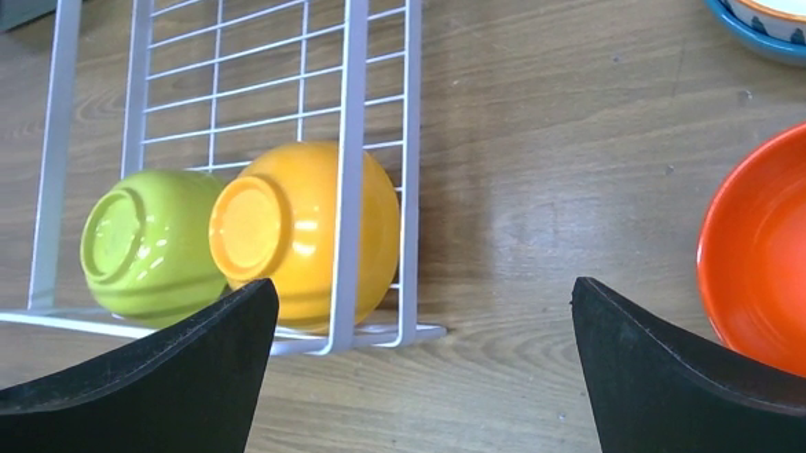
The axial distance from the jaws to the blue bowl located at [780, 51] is four inches.
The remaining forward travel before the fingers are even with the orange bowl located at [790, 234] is two inches.
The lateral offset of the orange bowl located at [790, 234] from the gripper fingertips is six inches right.
